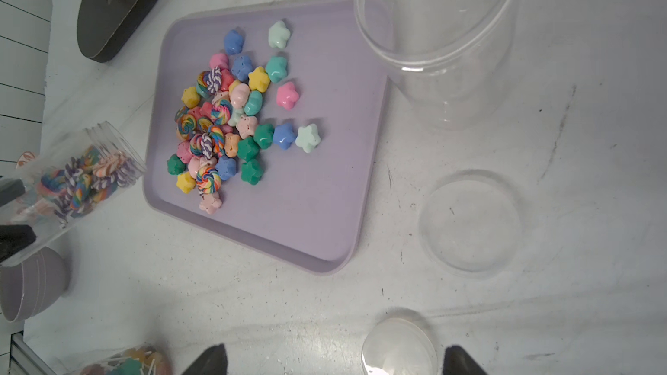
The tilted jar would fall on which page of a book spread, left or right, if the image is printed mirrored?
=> right
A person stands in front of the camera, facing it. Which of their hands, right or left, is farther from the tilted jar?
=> left
